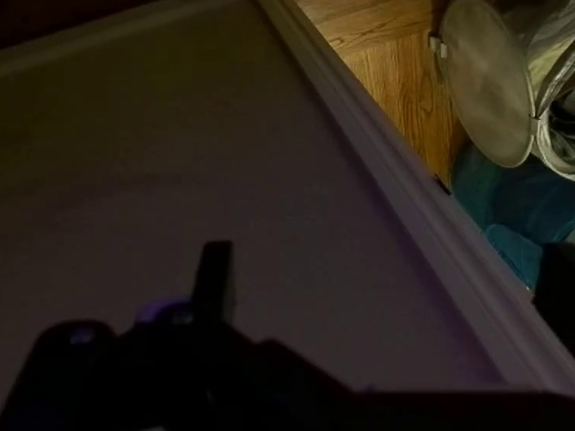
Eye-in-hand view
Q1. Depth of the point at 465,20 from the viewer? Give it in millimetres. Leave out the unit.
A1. 1421

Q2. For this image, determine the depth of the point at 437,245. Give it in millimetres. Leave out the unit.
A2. 554

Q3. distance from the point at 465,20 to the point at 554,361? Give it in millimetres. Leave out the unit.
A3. 1180

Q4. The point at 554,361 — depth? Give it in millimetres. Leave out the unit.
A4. 435

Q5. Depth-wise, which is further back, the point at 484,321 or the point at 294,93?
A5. point at 294,93

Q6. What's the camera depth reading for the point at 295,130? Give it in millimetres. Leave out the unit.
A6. 803

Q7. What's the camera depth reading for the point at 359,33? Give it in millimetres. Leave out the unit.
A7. 1553

